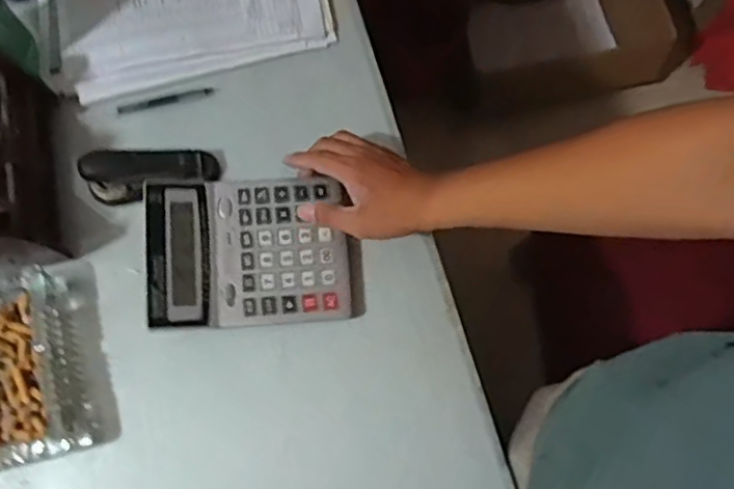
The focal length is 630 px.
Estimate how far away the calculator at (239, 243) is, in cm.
62.4
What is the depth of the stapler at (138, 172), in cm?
65.7
